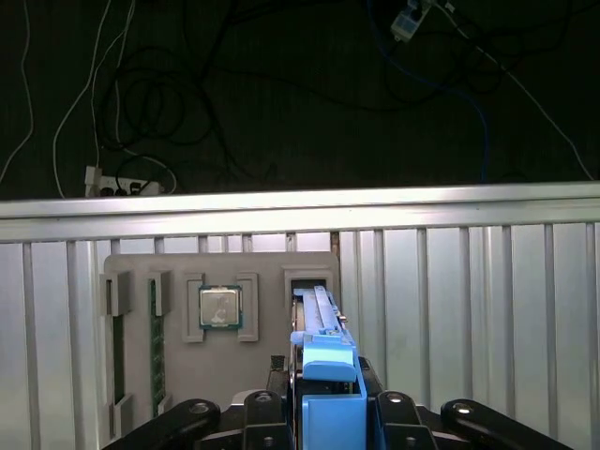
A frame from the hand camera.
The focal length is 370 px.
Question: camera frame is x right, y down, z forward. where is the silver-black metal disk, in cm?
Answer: (-0.1, 4.7, 19.7)

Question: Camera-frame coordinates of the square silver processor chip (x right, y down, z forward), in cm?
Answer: (-6.7, 6.6, 31.5)

